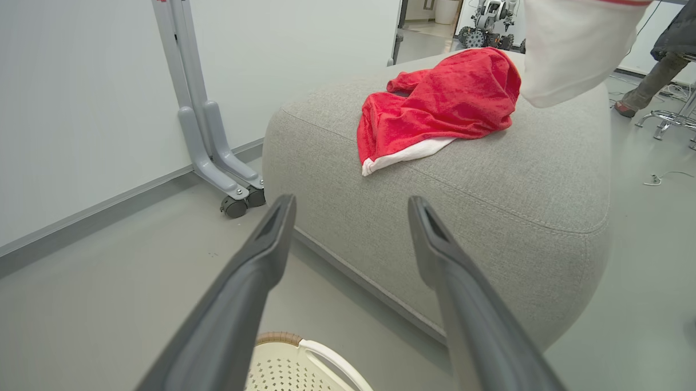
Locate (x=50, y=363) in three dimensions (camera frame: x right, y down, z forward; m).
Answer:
(-0.481, 0.273, 0.415)

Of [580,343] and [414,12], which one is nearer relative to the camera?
[580,343]

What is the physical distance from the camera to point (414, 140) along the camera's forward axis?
14.16 inches

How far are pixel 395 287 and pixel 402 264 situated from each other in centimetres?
5.9

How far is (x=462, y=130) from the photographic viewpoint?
1.238 feet

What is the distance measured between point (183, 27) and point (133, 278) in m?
0.553

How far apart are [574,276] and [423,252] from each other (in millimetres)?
309

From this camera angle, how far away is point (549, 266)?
0.301 meters

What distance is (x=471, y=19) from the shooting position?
10.960 ft

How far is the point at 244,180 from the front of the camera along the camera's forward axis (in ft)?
2.462

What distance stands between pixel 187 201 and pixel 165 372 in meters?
0.798

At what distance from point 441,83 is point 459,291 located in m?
0.368

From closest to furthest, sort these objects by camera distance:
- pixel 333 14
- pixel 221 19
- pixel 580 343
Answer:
1. pixel 580 343
2. pixel 221 19
3. pixel 333 14

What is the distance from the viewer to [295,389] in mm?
409

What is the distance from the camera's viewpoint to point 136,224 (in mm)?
662

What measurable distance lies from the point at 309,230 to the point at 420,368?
0.306m

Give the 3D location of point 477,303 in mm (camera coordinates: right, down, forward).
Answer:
(32, 27, 69)

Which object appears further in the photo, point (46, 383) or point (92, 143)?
point (92, 143)

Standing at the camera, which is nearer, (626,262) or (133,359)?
(133,359)

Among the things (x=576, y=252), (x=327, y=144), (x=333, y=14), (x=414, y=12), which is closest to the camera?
(x=576, y=252)

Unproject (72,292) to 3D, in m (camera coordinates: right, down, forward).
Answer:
(-0.534, 0.190, 0.511)

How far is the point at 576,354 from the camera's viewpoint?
1.703ft

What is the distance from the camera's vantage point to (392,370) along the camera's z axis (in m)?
0.475
